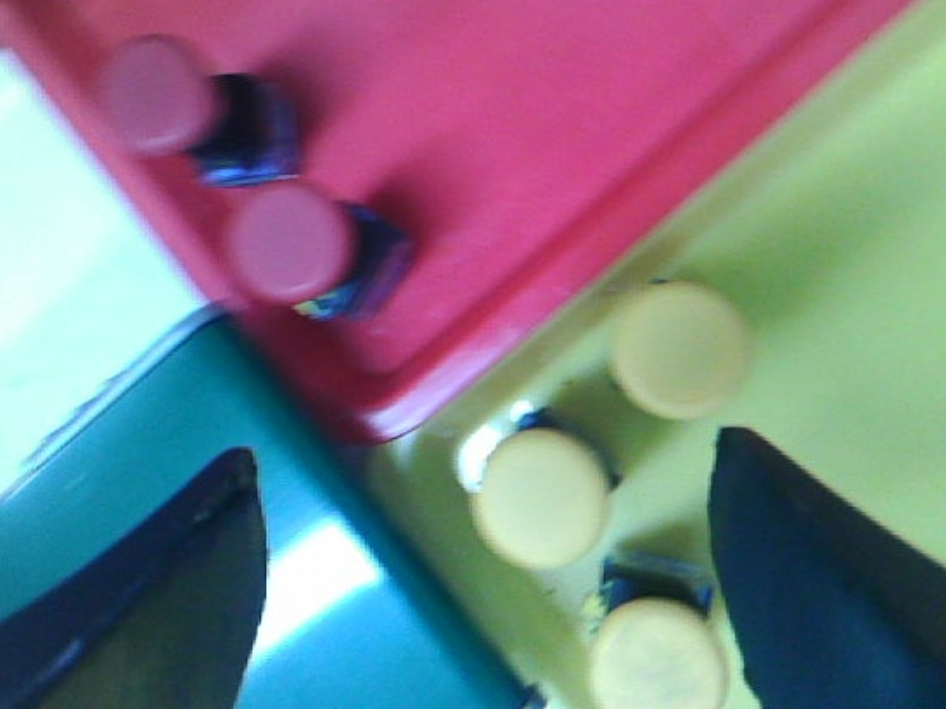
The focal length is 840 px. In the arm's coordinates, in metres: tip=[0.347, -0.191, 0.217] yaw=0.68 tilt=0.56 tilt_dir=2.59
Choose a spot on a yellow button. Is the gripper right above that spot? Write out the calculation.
Yellow button: pixel (680, 338)
Going straight down, the gripper lands at: (581, 458)
Offset right in the picture ≈ 0.029 m
Offset up in the picture ≈ 0.033 m
Picture right, in the arm's axes = (cos(yaw), sin(yaw)) = (cos(0.68), sin(0.68)) = (0.778, 0.629)
Picture up, in the arm's axes = (-sin(yaw), cos(yaw)) = (-0.629, 0.778)
Move = offset right × picture right + offset up × picture up = 0.029 × (0.778, 0.629) + 0.033 × (-0.629, 0.778) = (0.002, 0.044) m
Target = tip + move = (0.347, -0.191) + (0.002, 0.044) = (0.349, -0.147) m
Distance to move = √(0.002² + 0.044²) = 0.044 m
Lined up (within 0.02 m)? 0.044 ≥ 0.02, so no
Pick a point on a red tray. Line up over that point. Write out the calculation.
Red tray: pixel (523, 64)
Going straight down, the gripper lands at: (581, 458)
Offset right in the picture ≈ -0.020 m
Offset up in the picture ≈ 0.144 m
Picture right, in the arm's axes = (cos(yaw), sin(yaw)) = (cos(0.68), sin(0.68)) = (0.778, 0.629)
Picture up, in the arm's axes = (-sin(yaw), cos(yaw)) = (-0.629, 0.778)
Move = offset right × picture right + offset up × picture up = -0.020 × (0.778, 0.629) + 0.144 × (-0.629, 0.778) = (-0.106, 0.099) m
Target = tip + move = (0.347, -0.191) + (-0.106, 0.099) = (0.241, -0.092) m
Distance to move = √((-0.106)² + 0.099²) = 0.145 m
Lined up to begin with (within 0.02 m)? 0.145 ≥ 0.02, so no
